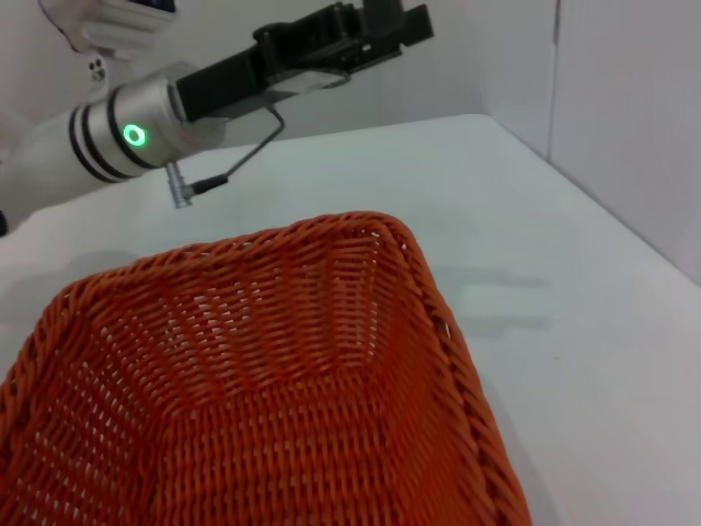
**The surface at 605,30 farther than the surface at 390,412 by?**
178 mm

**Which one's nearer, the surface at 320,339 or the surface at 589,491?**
the surface at 589,491

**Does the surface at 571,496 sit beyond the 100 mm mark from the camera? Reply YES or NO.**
YES

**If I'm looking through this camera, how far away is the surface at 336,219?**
379 mm

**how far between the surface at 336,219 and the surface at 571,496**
189 mm

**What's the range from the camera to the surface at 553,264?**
518 mm

